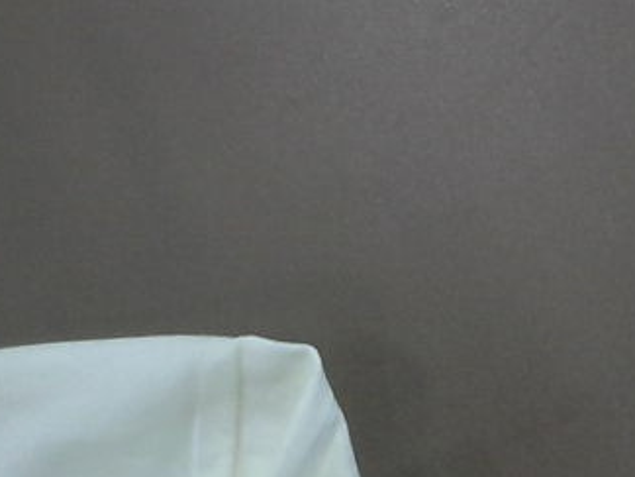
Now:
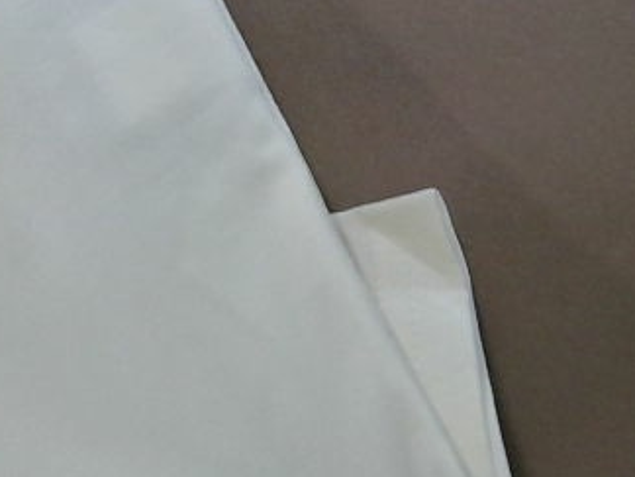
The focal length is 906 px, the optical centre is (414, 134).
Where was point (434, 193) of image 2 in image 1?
out of view
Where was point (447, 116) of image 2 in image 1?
out of view
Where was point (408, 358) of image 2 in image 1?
out of view
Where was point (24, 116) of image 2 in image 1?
out of view
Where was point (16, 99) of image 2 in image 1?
out of view
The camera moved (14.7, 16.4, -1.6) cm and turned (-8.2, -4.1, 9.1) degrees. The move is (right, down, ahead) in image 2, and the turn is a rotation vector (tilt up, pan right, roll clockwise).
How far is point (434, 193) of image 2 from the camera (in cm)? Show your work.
Same point in image 1: out of view, so can't triangulate
Depth by eye ≈ 20.2 cm
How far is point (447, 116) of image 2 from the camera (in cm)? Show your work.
Same point in image 1: out of view, so can't triangulate
Depth by eye ≈ 20.4 cm
